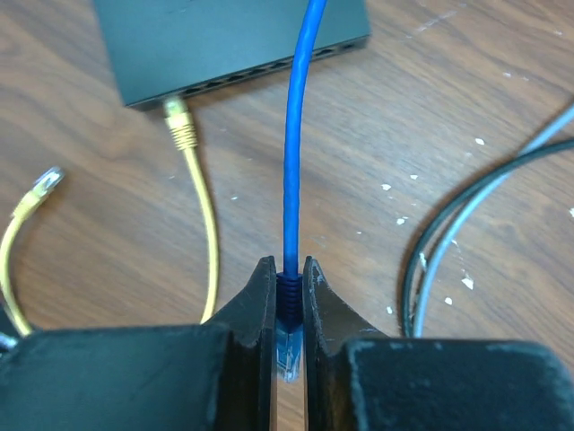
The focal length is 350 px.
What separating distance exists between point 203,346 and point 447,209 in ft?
0.759

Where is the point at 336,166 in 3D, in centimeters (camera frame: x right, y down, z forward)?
(2.9, -3.7, 24.1)

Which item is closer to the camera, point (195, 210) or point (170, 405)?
point (170, 405)

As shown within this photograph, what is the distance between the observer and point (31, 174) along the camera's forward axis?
0.841 feet

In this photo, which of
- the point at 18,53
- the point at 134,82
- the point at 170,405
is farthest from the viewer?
the point at 18,53

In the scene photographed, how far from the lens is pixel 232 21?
20.6 cm

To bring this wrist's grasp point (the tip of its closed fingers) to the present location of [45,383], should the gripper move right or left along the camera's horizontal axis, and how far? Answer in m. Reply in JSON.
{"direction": "left", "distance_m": 0.021}

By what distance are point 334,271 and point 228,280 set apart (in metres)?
0.078

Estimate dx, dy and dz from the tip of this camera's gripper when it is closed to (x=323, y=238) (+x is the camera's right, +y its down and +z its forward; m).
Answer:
(0.022, -0.006, 0.100)

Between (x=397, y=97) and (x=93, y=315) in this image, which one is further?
(x=93, y=315)

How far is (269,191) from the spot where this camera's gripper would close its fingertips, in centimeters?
10.6

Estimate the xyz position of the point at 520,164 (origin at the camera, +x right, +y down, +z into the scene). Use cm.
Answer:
(14.5, -3.6, 22.3)

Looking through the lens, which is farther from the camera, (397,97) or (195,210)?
(195,210)

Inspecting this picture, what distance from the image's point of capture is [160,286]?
0.866ft

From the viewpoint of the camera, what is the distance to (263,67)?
214mm

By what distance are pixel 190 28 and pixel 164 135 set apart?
72 millimetres

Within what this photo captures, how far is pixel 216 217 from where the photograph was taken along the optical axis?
0.828 ft

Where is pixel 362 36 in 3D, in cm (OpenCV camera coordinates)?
(4.0, -10.7, 20.4)

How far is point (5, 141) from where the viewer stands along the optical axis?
0.254m

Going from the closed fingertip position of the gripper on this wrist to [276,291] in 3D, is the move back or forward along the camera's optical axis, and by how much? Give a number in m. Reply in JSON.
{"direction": "back", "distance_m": 0.036}

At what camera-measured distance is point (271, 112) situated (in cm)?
23.8

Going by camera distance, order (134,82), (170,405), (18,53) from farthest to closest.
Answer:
(18,53), (134,82), (170,405)

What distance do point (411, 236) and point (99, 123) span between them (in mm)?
233

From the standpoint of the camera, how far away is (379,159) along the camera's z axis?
238 millimetres

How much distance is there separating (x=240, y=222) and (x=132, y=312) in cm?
11.2

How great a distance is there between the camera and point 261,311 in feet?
0.287

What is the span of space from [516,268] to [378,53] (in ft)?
0.570
